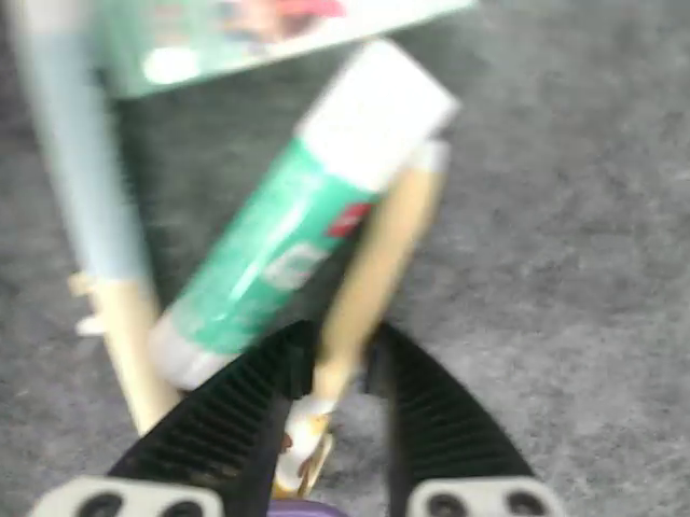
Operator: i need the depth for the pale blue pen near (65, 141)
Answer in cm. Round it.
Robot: Depth: 10 centimetres.
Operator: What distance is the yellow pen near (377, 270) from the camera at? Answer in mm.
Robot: It's 111 millimetres away.
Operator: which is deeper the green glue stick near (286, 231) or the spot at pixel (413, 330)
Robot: The more distant is the spot at pixel (413, 330).
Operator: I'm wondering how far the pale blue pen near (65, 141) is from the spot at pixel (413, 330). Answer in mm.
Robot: Looks like 89 millimetres.
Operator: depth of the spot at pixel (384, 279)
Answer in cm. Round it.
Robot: About 11 centimetres from the camera.
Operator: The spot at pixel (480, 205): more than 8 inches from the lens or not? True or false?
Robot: False
